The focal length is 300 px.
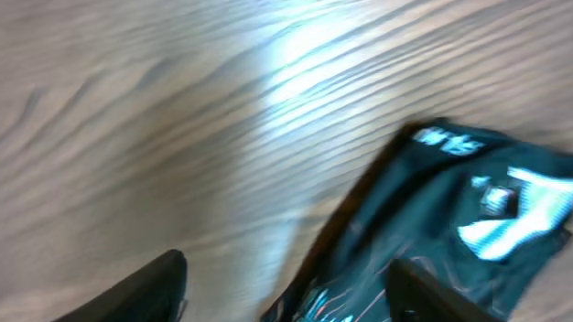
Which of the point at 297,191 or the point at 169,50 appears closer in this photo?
the point at 169,50

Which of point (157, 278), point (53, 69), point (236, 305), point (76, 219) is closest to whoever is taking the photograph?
point (157, 278)

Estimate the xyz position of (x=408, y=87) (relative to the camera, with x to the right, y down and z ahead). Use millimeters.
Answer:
(82, -50, 199)

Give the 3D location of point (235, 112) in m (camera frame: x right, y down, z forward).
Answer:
(-0.032, -0.031, 0.190)

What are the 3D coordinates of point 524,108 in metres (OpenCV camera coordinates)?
(0.174, -0.038, 0.213)

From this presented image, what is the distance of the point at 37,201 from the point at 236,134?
0.442 feet

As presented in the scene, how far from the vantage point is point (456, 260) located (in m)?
0.209

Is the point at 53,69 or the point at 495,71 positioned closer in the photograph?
the point at 53,69

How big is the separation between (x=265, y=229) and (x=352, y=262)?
0.064 metres

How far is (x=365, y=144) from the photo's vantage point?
0.205 metres

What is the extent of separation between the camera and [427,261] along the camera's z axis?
20.7 centimetres

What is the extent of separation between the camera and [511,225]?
205 millimetres

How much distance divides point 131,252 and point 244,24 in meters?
0.169

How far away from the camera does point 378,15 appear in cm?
18.6

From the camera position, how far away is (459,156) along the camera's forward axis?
6.98 inches

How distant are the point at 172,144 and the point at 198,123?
0.021 m

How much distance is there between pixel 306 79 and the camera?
0.190 meters

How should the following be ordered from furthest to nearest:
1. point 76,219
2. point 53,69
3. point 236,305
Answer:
point 236,305 → point 76,219 → point 53,69

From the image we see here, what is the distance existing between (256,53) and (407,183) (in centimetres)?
12.6

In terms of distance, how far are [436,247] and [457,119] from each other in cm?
9.1

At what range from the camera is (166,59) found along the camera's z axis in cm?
17.8

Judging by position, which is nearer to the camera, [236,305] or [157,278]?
[157,278]

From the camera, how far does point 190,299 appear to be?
218 millimetres
